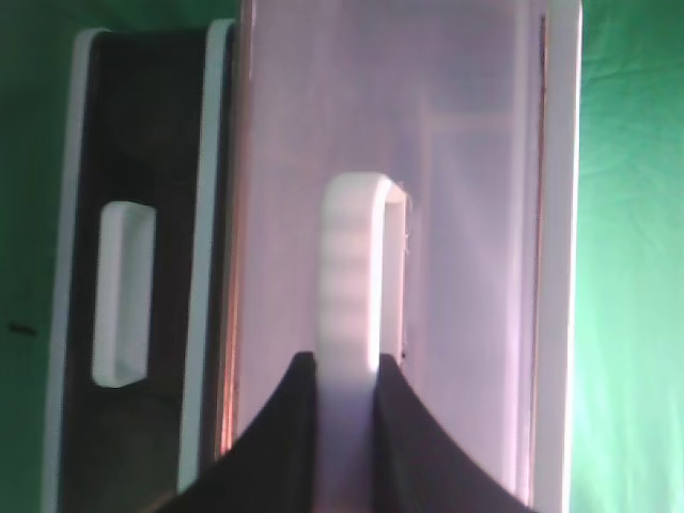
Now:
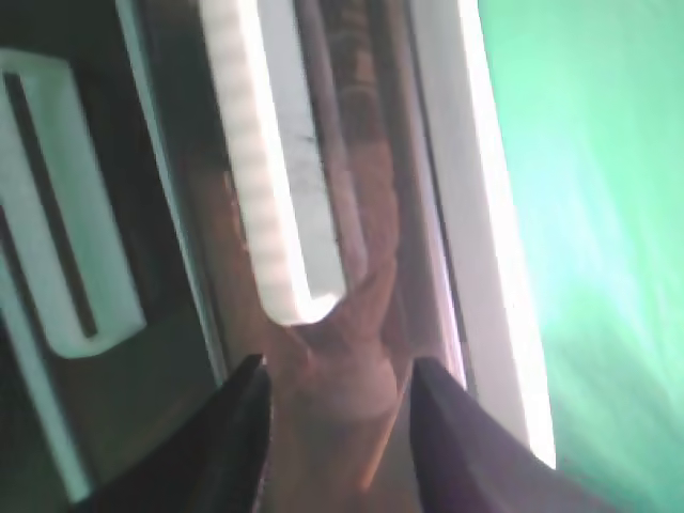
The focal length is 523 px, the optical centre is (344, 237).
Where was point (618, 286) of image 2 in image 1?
[601, 447]
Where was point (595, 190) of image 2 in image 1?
[596, 365]
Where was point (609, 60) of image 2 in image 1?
[622, 271]
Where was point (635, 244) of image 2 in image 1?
[620, 415]
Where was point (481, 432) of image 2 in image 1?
on the gripper
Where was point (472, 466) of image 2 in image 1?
on the gripper
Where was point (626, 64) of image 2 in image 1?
[634, 277]
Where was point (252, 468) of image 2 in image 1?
on the gripper
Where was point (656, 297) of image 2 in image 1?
[630, 463]
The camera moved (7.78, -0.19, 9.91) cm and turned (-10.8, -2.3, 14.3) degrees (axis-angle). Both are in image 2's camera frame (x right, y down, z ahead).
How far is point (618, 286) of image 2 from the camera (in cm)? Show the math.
Same point in image 1: (601, 447)
Lens distortion: small
Corrected for the turn = (601, 447) rotated by (10.8, 2.3, -14.3) degrees = (647, 274)
Parallax in x = 647 − 618 = 29 px
Pixels from centre = 647 − 344 = 303 px
Depth = (focal length × move right − pixels from centre × move ahead) ÷ parallax = (523 × 7.78 − 303 × 9.91) ÷ 29 = (4068.94 − 3002.73) ÷ 29 = 1066.21 ÷ 29 = 36.8 cm
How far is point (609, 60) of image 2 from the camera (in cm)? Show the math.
Same point in image 1: (622, 271)
Lens distortion: small
Corrected for the turn = (622, 271) rotated by (10.8, 2.3, -14.3) degrees = (642, 97)
Parallax in y = 97 − 60 = 37 px
Pixels from centre = 97 − 237 = -140 px
Depth = (focal length × move down − pixels from centre × move ahead) ÷ parallax = (523 × (-0.19) − (-140) × 9.91) ÷ 37 = (-99.37 − (-1387.4)) ÷ 37 = 1288.03 ÷ 37 = 34.8 cm
